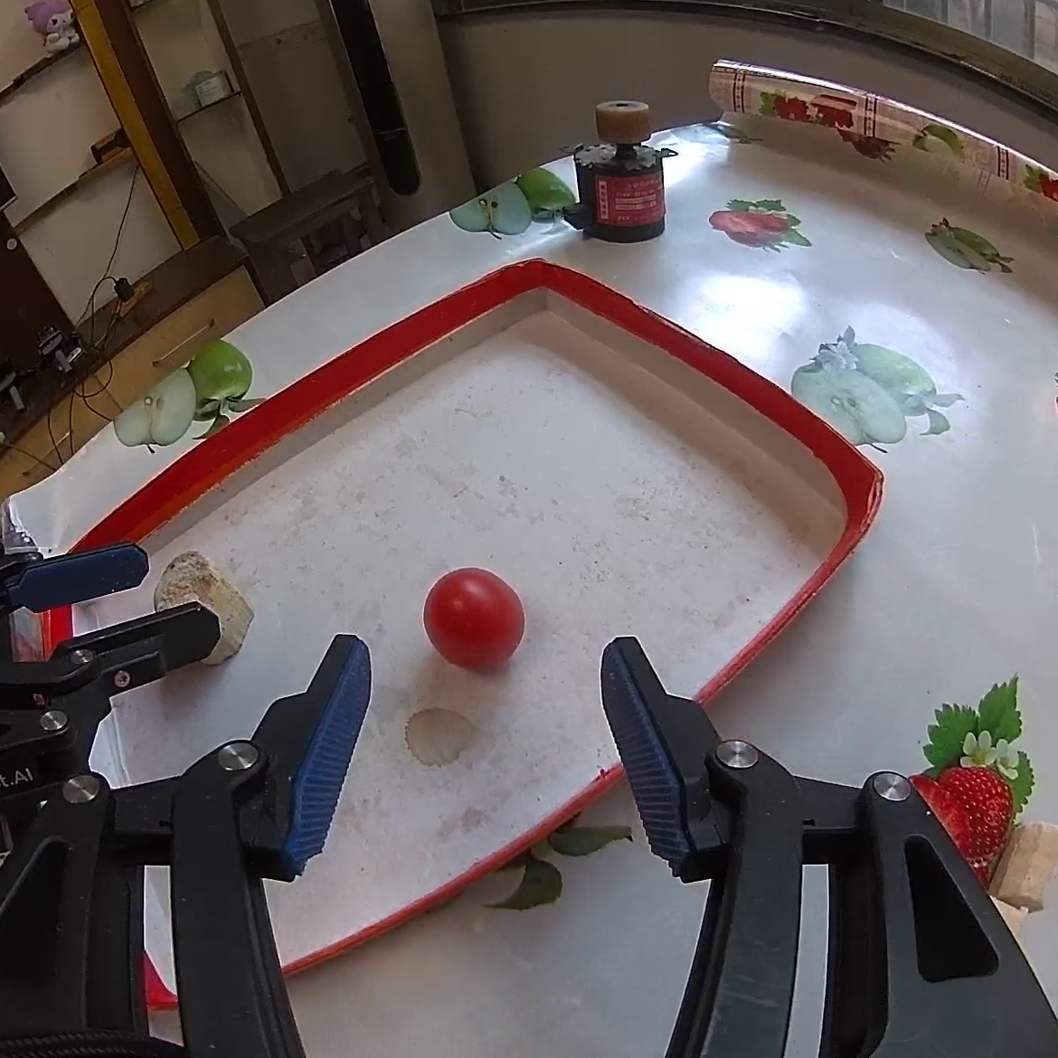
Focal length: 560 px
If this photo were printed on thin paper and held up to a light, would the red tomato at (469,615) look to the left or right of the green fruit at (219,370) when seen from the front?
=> Right.
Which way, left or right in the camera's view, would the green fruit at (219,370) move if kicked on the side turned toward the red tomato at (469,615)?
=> Left.
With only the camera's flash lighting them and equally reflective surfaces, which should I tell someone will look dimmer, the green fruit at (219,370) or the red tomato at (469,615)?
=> The green fruit.
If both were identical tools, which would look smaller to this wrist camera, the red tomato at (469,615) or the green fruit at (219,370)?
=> The green fruit.
